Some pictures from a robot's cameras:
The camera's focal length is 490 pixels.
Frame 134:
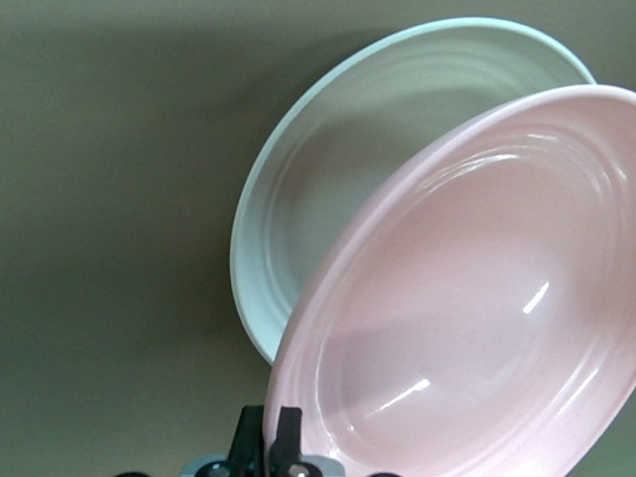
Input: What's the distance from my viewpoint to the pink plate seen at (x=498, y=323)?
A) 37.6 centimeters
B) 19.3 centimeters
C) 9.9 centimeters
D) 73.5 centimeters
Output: B) 19.3 centimeters
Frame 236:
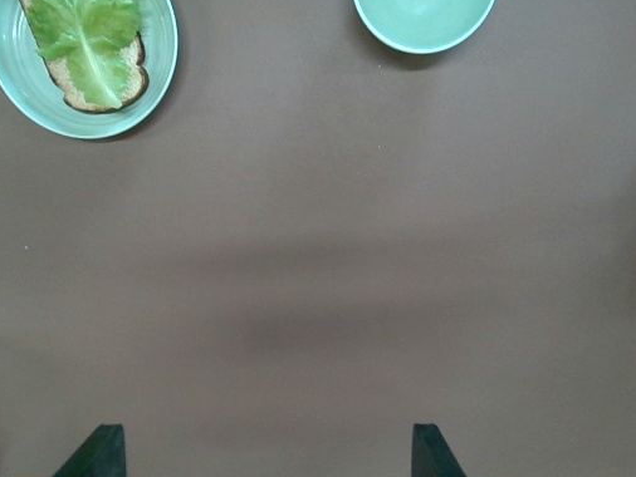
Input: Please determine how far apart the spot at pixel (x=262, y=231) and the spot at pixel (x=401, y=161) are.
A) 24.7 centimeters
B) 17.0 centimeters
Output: B) 17.0 centimeters
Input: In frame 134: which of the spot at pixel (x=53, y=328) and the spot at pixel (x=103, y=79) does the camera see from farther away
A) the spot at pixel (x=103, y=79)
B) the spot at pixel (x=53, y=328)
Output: B) the spot at pixel (x=53, y=328)
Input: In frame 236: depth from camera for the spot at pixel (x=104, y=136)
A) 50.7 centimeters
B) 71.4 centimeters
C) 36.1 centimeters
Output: A) 50.7 centimeters
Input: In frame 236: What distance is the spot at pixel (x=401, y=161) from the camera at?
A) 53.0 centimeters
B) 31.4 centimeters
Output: A) 53.0 centimeters
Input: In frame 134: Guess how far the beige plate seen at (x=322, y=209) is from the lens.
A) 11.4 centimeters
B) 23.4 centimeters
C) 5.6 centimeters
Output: B) 23.4 centimeters
